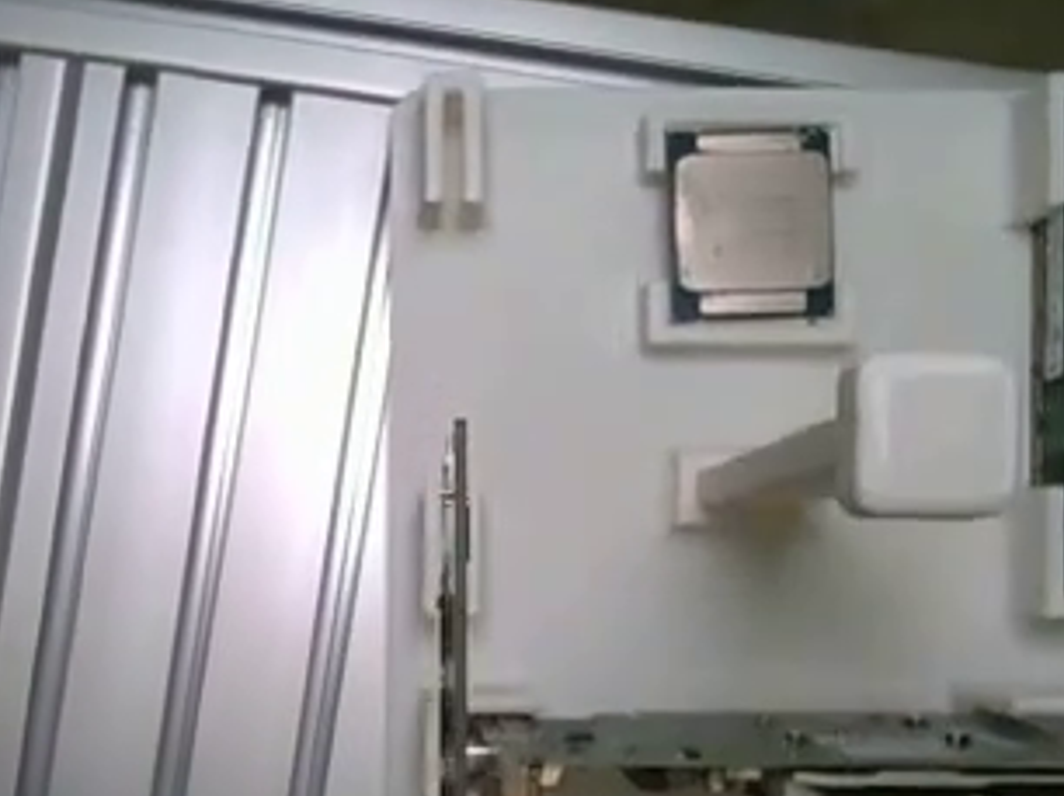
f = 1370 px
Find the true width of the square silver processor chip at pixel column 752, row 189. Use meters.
Roughly 0.043m.
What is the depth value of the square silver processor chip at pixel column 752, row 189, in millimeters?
Close to 373mm.
